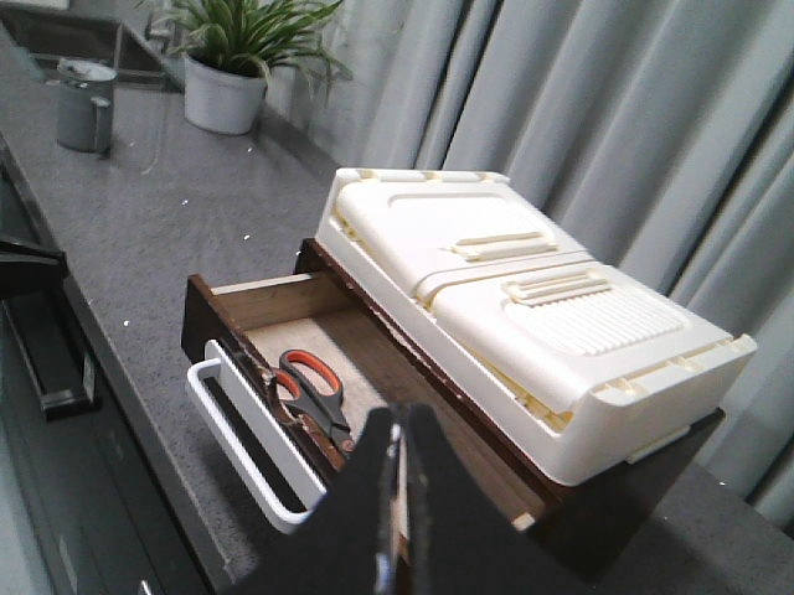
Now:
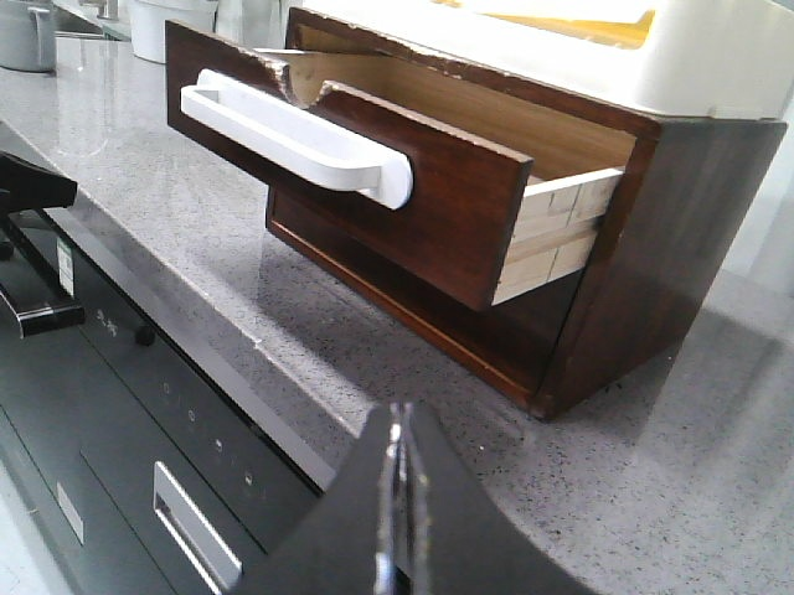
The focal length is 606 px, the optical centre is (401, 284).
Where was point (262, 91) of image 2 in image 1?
[252, 387]
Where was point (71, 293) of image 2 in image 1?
[91, 398]
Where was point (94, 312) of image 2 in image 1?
[107, 430]
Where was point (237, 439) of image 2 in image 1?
out of view
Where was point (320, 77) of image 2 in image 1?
[321, 302]
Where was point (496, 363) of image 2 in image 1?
out of view
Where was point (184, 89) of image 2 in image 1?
[190, 371]
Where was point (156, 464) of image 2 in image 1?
[141, 582]
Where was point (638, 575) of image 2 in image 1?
out of view
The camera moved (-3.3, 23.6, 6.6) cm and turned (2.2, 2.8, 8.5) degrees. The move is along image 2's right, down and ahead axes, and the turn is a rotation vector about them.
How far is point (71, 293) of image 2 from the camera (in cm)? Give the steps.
Same point in image 1: (91, 398)
Lens distortion: small
Without the rotation = (91, 398) rotated by (-2.2, -2.8, -8.5) degrees = (73, 474)
Parallax in y = 474 - 293 = 181 px
Pixels from centre = 474 - 284 = 190 px
Depth = (focal length × move down - pixels from centre × move ahead) / parallax = (606 × 23.6 - 190 × 6.6) / 181 = (14301.6 - 1254) / 181 = 13047.6 / 181 = 72.1 cm
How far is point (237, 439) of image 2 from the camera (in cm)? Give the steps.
Same point in image 1: out of view, so can't triangulate
Depth ≈ 49.2 cm
